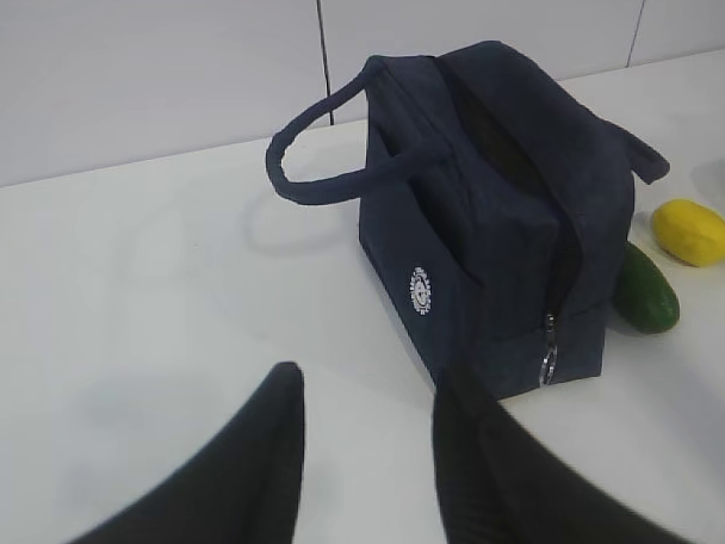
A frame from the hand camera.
Which of the surface at (528,82) and the cucumber near (645,295) is at the greater distance from the camera? Format: JSON
Answer: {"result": "cucumber near (645,295)"}
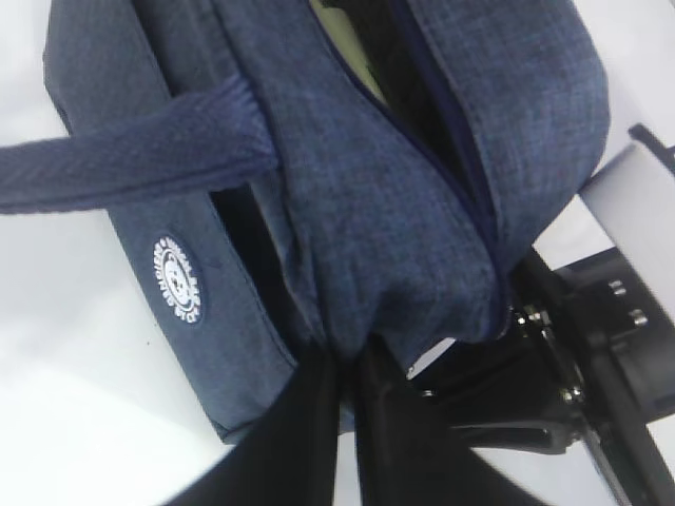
Which of the surface at (85,296) and the surface at (24,461) is at the greater distance from the camera? Format: JSON
Answer: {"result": "surface at (85,296)"}
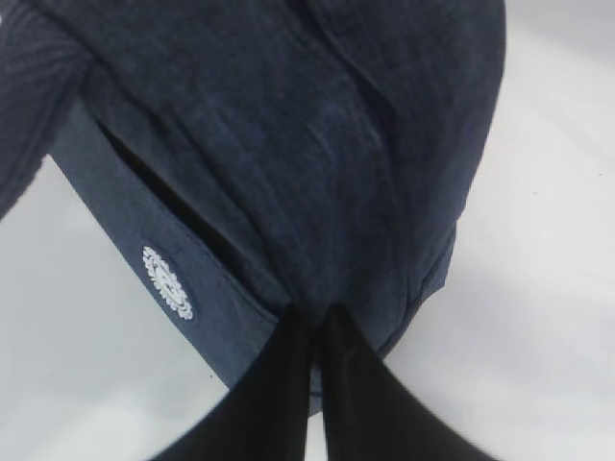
Which of the surface at (602,180) and the surface at (598,75) is at the greater distance from the camera? Format: JSON
Answer: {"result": "surface at (598,75)"}
